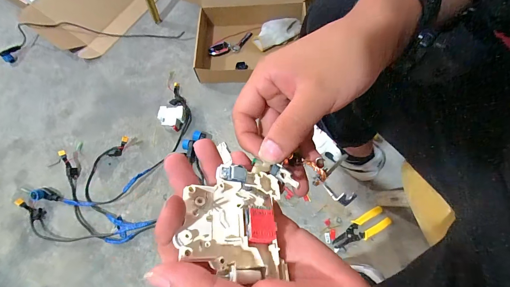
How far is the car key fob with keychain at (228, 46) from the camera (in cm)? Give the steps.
Opposite edges: (208, 50), (252, 34)
Physical span ≈ 17.3 cm
Span in the image = √((252 − 208)² + (50 − 34)²) = 47 px
Focal length ≈ 260 px
Depth = focal length × physical span ÷ span in the image = 260 × 17.3 ÷ 47 = 95.7 cm
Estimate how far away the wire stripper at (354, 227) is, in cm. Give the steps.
Opposite edges: (334, 250), (388, 217)
Physical span ≈ 17.1 cm
Span in the image = √((388 − 334)² + (250 − 217)²) = 63 px
Depth = focal length × physical span ÷ span in the image = 260 × 17.1 ÷ 63 = 70.6 cm
